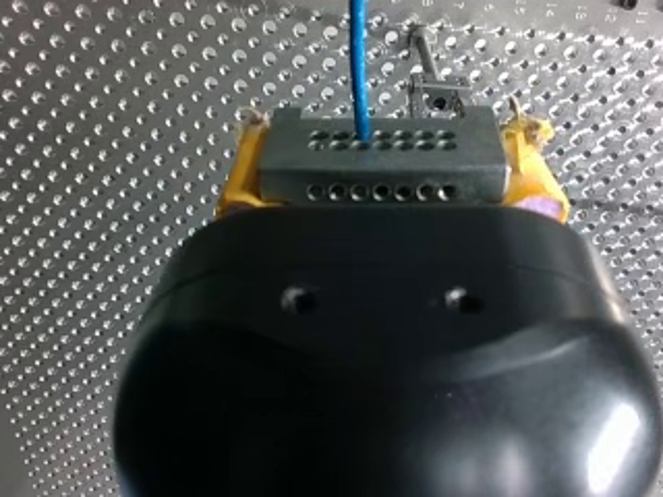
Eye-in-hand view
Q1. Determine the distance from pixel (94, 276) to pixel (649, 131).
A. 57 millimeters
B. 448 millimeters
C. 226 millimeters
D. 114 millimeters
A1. B.

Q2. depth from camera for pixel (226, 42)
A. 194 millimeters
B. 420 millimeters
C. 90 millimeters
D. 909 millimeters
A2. B.

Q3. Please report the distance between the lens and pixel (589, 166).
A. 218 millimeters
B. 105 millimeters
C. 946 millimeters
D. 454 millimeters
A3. D.

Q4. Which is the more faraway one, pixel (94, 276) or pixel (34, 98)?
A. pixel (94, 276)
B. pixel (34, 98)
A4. A.

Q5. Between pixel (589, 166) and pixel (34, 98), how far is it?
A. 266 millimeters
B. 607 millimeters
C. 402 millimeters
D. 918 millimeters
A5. C.

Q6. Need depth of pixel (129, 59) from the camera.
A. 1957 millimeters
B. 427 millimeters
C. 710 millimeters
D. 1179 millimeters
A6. B.

